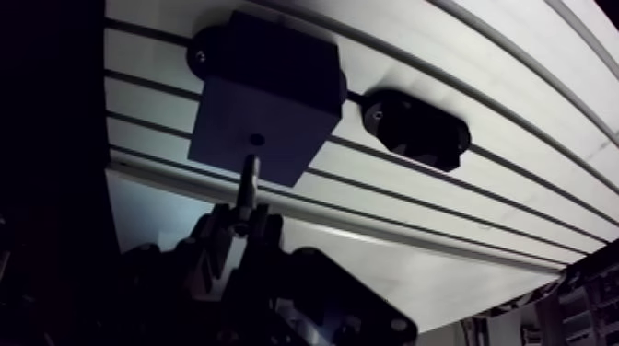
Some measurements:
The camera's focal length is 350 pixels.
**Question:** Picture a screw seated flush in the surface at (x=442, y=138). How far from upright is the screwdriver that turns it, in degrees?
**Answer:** 75 degrees.

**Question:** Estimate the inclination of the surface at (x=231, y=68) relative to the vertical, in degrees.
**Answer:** 0 degrees.

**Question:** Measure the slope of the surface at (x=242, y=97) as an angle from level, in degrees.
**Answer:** 1 degree.

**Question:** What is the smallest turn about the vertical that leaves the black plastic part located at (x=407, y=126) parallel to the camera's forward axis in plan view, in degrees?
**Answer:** 84 degrees.

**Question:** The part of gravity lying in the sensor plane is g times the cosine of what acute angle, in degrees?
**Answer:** 37 degrees.

